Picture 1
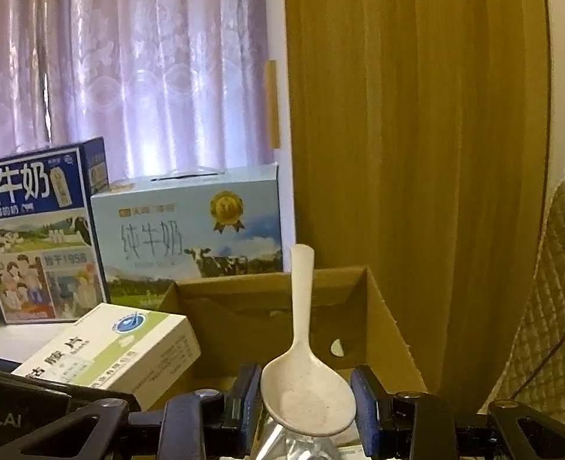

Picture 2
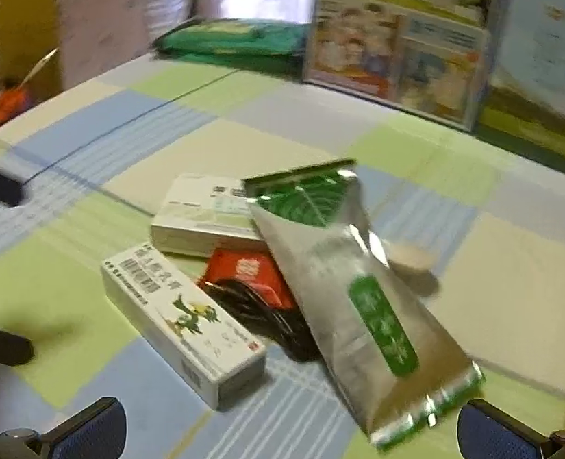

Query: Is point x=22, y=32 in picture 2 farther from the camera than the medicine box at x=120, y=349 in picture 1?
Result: Yep.
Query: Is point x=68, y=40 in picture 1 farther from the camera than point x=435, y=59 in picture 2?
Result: Yep.
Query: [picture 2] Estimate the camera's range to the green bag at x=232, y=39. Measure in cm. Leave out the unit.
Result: 62.6
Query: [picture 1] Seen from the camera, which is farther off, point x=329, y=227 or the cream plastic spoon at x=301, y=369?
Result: point x=329, y=227
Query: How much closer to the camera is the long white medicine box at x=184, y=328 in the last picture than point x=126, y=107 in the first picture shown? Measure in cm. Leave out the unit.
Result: 114.3
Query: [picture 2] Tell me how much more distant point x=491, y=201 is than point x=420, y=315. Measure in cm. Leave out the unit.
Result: 16.3
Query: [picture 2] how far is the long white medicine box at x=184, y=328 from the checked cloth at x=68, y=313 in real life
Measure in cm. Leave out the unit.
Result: 9.1
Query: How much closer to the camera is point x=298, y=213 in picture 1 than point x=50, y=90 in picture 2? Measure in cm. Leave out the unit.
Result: 34.0
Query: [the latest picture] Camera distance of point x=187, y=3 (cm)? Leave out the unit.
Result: 144.3
